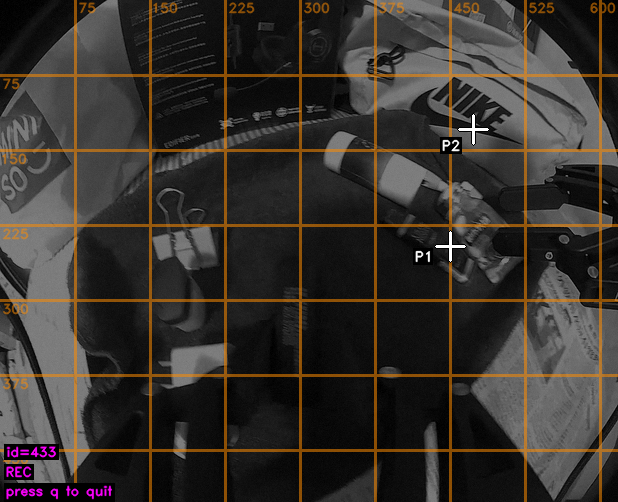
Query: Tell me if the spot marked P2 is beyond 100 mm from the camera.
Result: yep
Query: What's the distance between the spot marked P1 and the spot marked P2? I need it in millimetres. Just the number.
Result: 175
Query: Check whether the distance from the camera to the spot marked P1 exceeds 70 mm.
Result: yep
